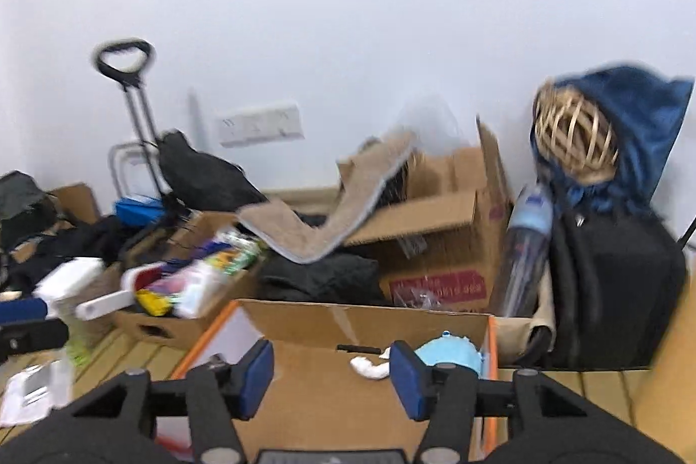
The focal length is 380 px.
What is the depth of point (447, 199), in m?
0.513
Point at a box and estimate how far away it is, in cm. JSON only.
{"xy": [316, 407], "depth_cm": 39.9}
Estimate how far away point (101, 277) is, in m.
0.565
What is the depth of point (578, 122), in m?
0.564
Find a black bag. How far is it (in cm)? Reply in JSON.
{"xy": [201, 180], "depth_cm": 82.1}
